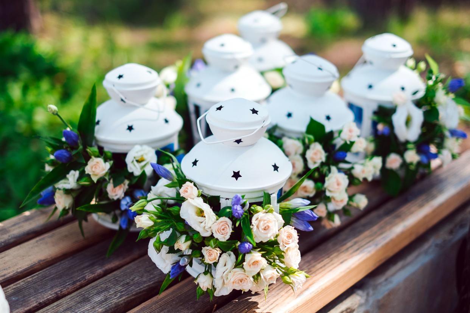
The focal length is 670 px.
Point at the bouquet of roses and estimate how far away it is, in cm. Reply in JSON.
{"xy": [222, 238], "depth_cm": 78.0}
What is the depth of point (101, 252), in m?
0.937
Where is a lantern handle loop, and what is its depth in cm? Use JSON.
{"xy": [224, 140], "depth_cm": 80.8}
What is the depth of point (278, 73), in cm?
118.9
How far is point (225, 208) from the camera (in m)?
0.801
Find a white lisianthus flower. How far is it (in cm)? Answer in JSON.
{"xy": [223, 273], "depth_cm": 78.3}
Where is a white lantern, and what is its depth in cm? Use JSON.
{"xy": [238, 154], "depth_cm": 81.6}
